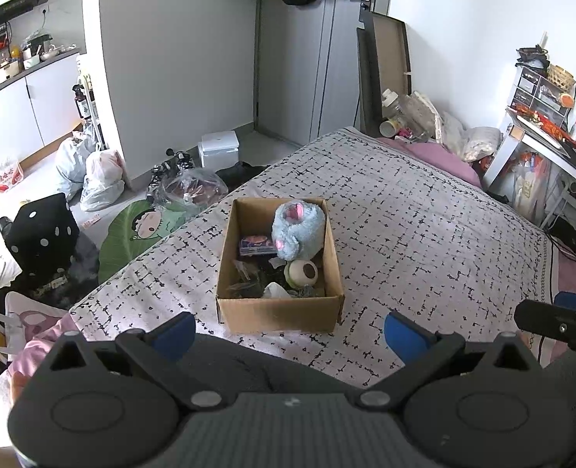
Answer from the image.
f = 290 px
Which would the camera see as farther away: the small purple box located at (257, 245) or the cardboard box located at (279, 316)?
small purple box
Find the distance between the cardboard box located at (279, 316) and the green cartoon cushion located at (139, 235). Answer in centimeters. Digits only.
99.7
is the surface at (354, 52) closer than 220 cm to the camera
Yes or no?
Yes
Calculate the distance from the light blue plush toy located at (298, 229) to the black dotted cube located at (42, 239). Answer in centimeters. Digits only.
103.1
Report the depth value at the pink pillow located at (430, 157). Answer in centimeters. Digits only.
80.3
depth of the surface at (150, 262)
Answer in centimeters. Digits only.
46.4
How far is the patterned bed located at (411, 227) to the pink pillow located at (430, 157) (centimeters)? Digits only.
37.5
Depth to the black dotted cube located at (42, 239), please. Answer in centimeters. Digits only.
80.7
